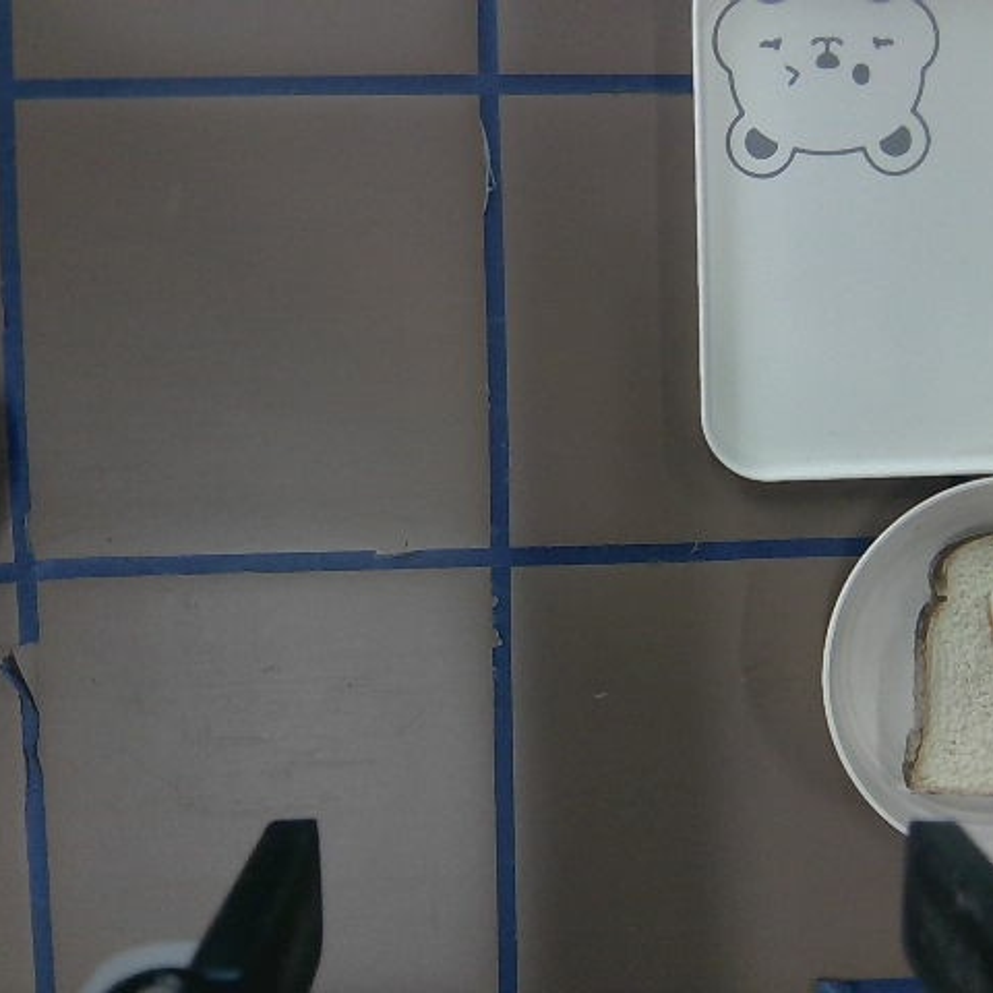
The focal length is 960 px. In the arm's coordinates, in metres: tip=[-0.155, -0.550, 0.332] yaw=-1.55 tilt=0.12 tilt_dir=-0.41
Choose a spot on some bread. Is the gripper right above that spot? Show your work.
Bread: pixel (983, 739)
Spot straight below the gripper: (530, 607)
Gap right in the picture ≈ 0.228 m
Gap up in the picture ≈ -0.072 m
Picture right, in the arm's axes = (cos(yaw), sin(yaw)) = (cos(-1.55), sin(-1.55)) = (0.021, -1.000)
Picture up, in the arm's axes = (-sin(yaw), cos(yaw)) = (1.000, 0.021)
Move = gap right × picture right + gap up × picture up = 0.228 × (0.021, -1.000) + (-0.072) × (1.000, 0.021) = (-0.067, -0.230) m
Target = tip + move = (-0.155, -0.550) + (-0.067, -0.230) = (-0.222, -0.780) m
Distance to move = √((-0.067)² + (-0.230)²) = 0.240 m
Lined up (within 0.02 m)? 0.240 ≥ 0.02, so no
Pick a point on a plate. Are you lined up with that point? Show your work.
Plate: pixel (867, 646)
Spot straight below the gripper: (530, 607)
Gap right in the picture ≈ 0.175 m
Gap up in the picture ≈ -0.026 m
Picture right, in the arm's axes = (cos(yaw), sin(yaw)) = (cos(-1.55), sin(-1.55)) = (0.021, -1.000)
Picture up, in the arm's axes = (-sin(yaw), cos(yaw)) = (1.000, 0.021)
Move = gap right × picture right + gap up × picture up = 0.175 × (0.021, -1.000) + (-0.026) × (1.000, 0.021) = (-0.022, -0.176) m
Target = tip + move = (-0.155, -0.550) + (-0.022, -0.176) = (-0.177, -0.726) m
Distance to move = √((-0.022)² + (-0.176)²) = 0.177 m
Lined up (within 0.02 m)? 0.177 ≥ 0.02, so no
